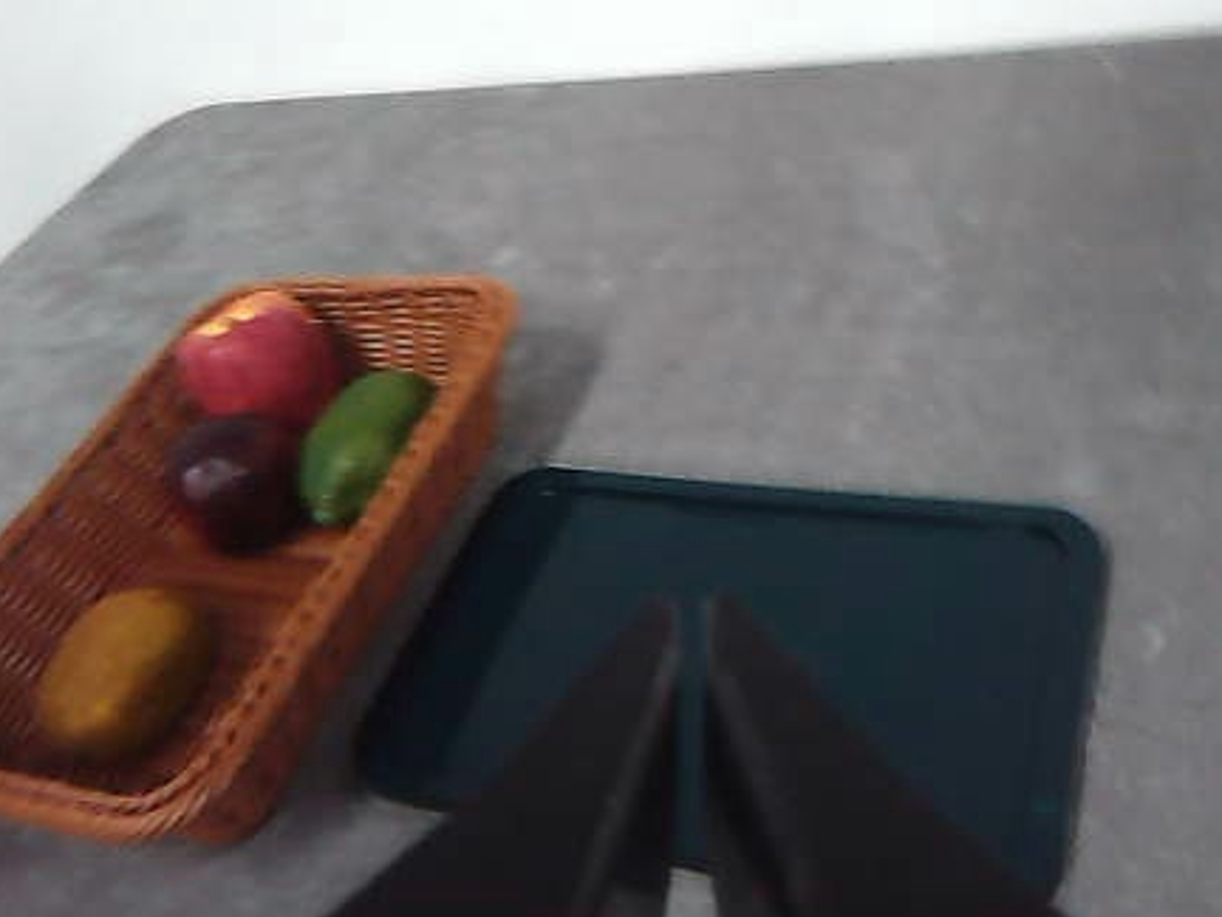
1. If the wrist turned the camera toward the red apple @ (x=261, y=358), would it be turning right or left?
left
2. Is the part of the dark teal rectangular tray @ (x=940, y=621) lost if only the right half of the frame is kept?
no
